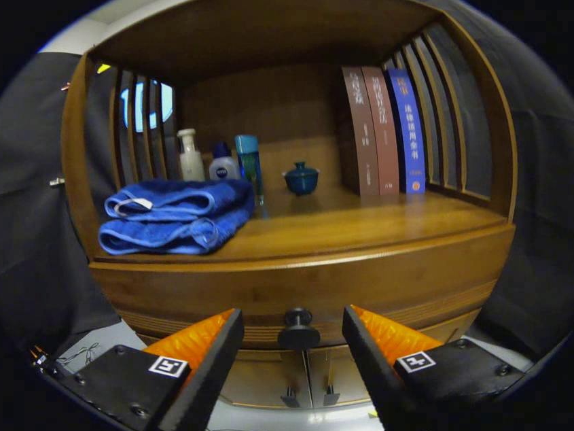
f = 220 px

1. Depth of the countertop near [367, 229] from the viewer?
It's roughly 22 cm from the lens.
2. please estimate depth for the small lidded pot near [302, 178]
About 40 cm.
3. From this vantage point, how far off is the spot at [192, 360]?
That's 7 cm.
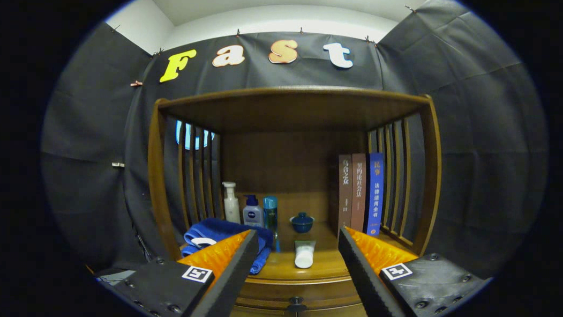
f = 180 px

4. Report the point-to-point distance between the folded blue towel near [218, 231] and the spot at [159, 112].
Roughly 32 cm.
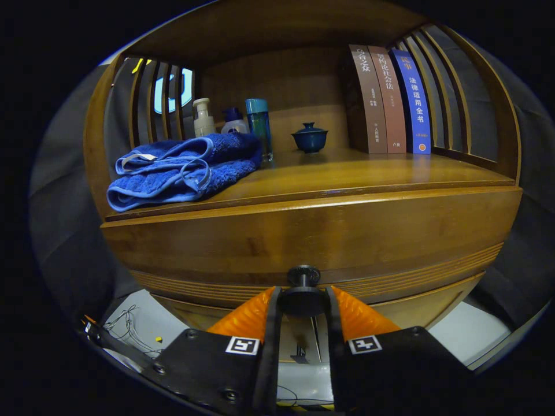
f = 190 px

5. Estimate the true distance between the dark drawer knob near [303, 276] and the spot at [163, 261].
That's roughly 14 cm.
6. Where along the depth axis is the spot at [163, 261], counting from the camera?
Around 16 cm.
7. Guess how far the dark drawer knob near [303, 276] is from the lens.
Estimated at 13 cm.
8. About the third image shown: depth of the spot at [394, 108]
Approximately 23 cm.
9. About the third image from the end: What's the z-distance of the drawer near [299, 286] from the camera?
Depth: 18 cm.
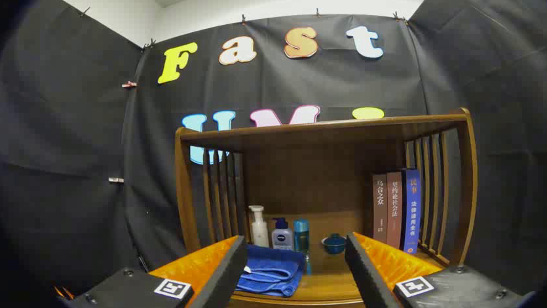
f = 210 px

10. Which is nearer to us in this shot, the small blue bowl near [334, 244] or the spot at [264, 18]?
Should be the small blue bowl near [334, 244].
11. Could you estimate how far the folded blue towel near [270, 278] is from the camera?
The folded blue towel near [270, 278] sits about 36 cm away.
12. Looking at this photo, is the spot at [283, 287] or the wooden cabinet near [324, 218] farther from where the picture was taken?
My answer is the wooden cabinet near [324, 218].
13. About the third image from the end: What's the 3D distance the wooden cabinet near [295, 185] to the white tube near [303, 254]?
32 cm
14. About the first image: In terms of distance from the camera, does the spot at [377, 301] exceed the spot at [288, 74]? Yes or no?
no
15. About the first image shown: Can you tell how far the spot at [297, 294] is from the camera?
The depth is 19 cm.
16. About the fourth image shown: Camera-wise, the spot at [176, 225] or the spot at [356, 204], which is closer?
The spot at [356, 204] is closest.
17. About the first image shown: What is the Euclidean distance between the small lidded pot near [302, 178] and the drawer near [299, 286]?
Looks like 26 cm.
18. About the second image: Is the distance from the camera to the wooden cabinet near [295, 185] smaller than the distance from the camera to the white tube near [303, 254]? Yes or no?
no
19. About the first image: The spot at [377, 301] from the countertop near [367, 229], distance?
It's about 9 cm.
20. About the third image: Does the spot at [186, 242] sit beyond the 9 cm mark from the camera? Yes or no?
yes
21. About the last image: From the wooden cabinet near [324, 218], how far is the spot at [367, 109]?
About 68 cm apart.
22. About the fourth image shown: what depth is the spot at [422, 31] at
It's about 91 cm away.
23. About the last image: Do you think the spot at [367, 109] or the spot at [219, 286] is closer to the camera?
I'd say the spot at [219, 286].
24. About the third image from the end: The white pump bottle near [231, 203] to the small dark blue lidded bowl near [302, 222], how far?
Straight line: 21 cm.
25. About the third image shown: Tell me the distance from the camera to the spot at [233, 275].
I'd say 15 cm.
